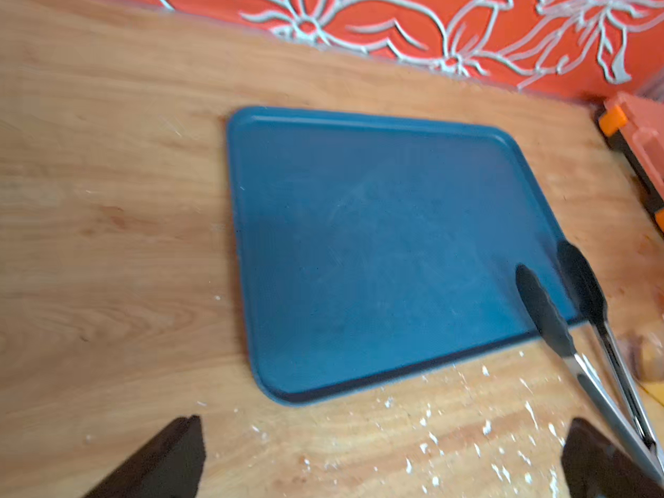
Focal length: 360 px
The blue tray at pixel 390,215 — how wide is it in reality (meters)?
About 0.270 m.
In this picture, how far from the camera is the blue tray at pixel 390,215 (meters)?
About 0.370 m.
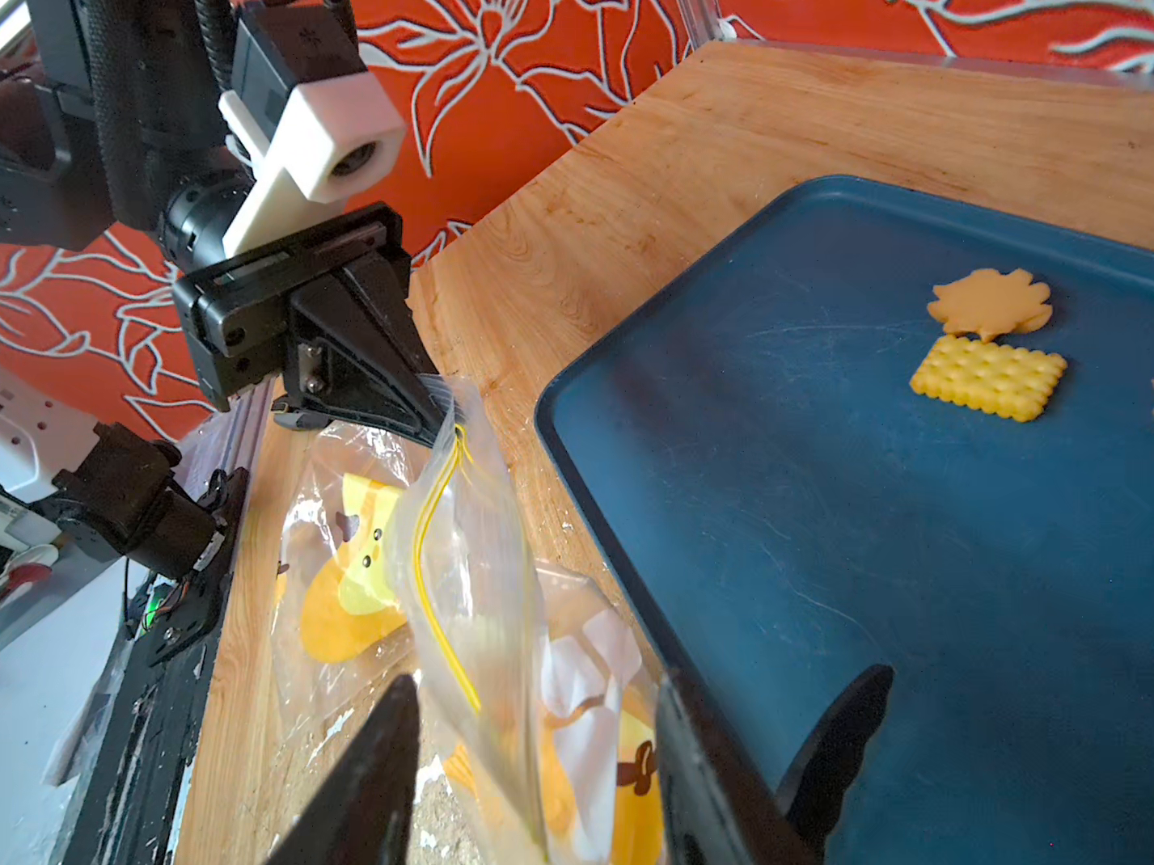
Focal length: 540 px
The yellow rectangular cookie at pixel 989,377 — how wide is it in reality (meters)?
About 0.031 m.
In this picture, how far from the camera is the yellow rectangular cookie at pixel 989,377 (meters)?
About 0.241 m.
